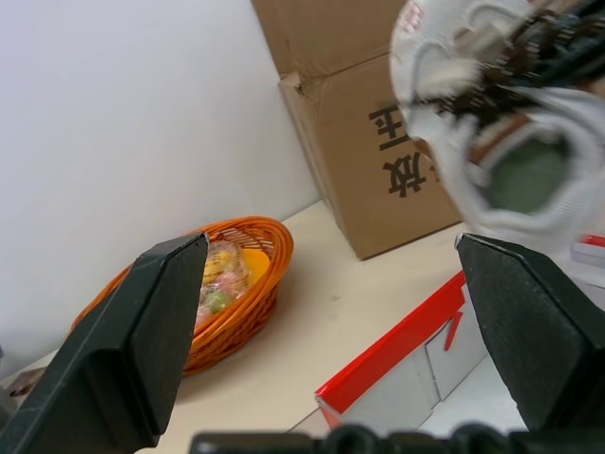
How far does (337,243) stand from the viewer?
0.52m

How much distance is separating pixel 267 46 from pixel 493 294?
615mm

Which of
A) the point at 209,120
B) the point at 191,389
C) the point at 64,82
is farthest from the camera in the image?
the point at 209,120

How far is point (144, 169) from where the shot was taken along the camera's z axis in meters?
0.56

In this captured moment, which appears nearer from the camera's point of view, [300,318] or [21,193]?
[300,318]

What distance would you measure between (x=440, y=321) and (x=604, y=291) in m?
0.09

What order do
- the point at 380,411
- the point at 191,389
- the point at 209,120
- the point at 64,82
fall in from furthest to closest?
1. the point at 209,120
2. the point at 64,82
3. the point at 191,389
4. the point at 380,411

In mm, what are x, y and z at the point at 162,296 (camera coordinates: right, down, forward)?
(-27, 13, 72)

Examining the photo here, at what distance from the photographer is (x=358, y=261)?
46.4 centimetres

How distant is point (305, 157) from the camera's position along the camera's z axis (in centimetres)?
65.8

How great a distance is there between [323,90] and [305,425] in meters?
0.31

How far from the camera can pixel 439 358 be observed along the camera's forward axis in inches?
9.85

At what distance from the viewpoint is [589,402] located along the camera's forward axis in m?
0.06

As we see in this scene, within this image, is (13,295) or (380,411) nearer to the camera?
(380,411)

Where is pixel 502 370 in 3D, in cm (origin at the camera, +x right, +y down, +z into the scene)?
(4.5, 3.2, 8.2)

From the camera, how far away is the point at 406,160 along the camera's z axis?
16.70 inches

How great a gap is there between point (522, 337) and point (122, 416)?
0.08m

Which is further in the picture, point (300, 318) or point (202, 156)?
point (202, 156)

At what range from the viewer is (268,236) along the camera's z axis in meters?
0.48

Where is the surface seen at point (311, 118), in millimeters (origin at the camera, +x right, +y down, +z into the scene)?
(9, -118, 404)

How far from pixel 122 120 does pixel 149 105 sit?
45mm

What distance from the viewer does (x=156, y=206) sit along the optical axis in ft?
1.90

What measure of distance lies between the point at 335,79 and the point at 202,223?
33.5 centimetres
